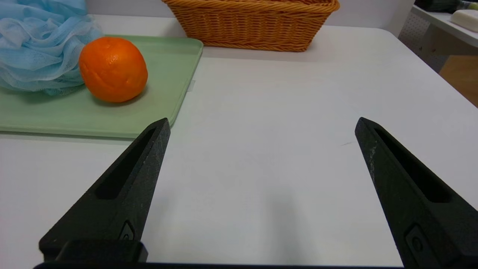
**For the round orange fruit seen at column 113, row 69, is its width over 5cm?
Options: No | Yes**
Yes

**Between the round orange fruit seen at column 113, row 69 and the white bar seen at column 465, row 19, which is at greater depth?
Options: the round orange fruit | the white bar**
the white bar

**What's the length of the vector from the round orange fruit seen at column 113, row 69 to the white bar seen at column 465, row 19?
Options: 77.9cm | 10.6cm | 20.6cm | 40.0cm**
77.9cm

